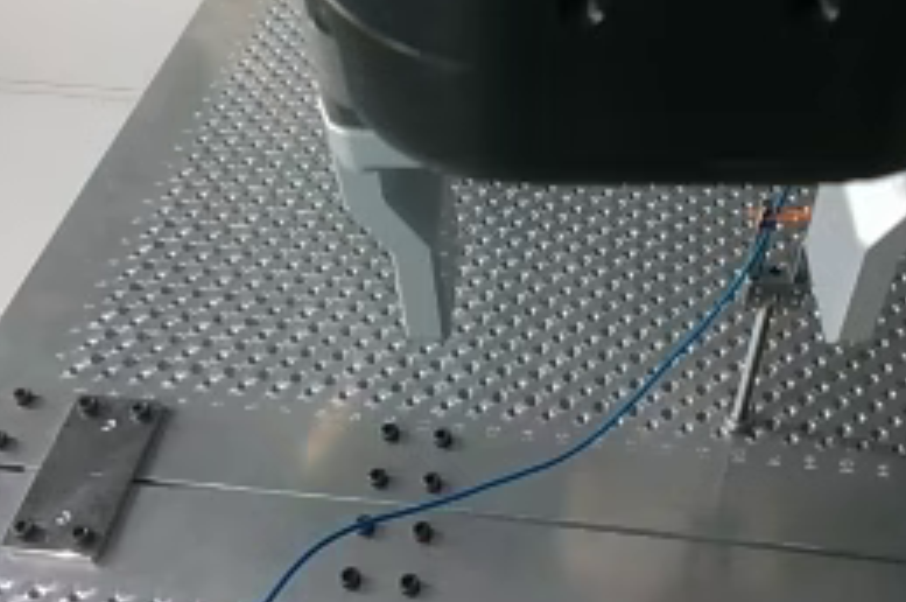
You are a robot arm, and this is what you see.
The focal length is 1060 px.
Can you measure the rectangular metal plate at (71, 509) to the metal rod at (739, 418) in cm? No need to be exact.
36 centimetres

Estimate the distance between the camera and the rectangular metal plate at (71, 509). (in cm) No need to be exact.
56 centimetres

